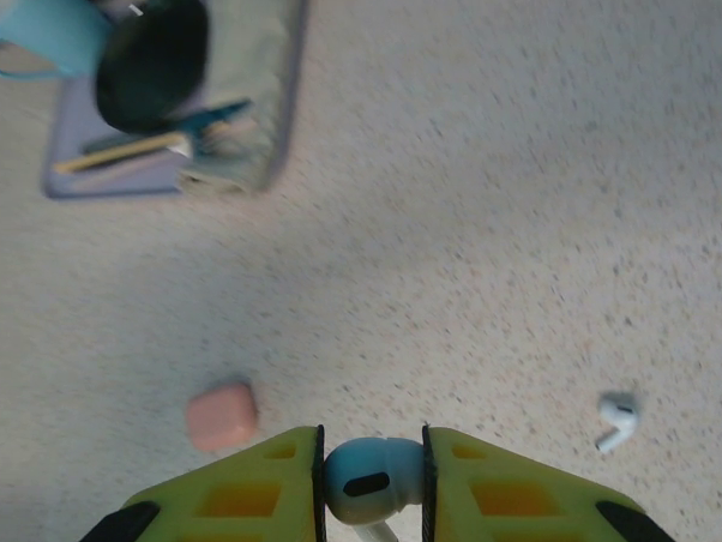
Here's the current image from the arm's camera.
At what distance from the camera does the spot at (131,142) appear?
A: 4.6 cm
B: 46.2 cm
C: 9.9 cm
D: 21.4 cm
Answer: B
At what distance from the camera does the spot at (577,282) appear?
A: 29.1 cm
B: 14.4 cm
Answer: A
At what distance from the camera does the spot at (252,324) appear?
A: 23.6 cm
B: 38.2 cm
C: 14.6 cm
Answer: B
